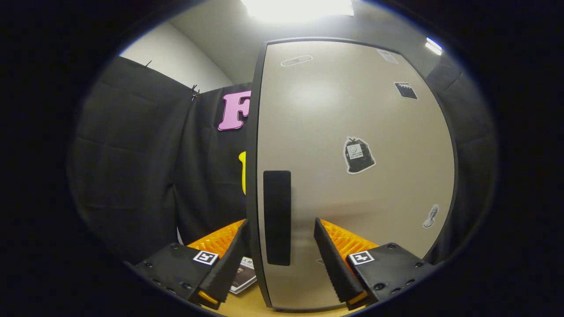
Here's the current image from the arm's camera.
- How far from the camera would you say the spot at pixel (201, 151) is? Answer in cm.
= 84.6
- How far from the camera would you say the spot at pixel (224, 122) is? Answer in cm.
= 90.3
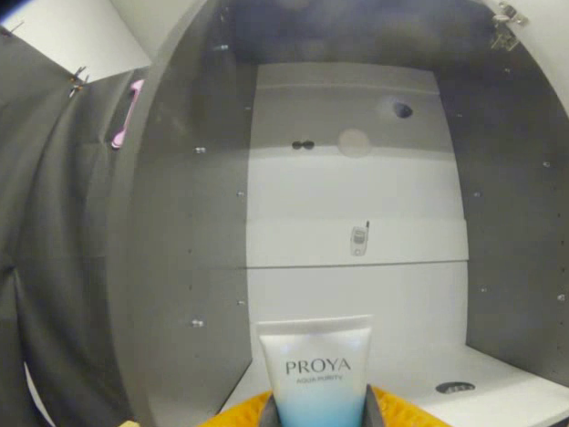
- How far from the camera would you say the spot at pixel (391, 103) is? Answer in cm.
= 53.6
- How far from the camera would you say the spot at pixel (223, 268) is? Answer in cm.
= 34.3
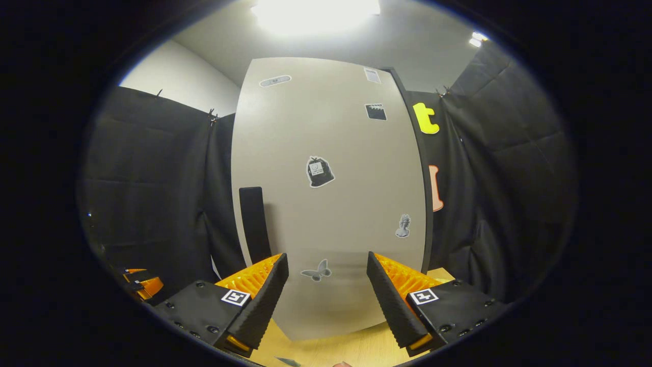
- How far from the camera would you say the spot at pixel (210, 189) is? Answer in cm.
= 101.3
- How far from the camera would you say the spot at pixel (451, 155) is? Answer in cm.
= 91.2
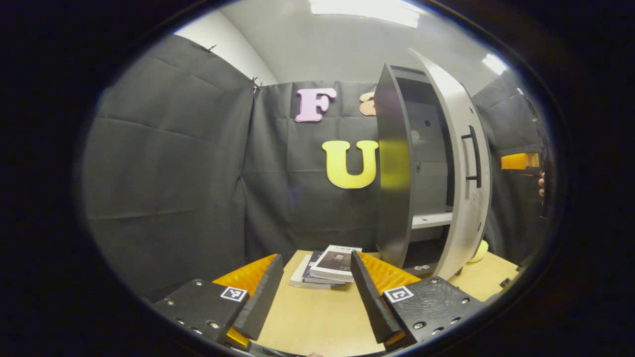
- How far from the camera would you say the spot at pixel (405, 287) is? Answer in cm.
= 6.7
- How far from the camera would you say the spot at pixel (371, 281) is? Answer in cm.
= 8.8
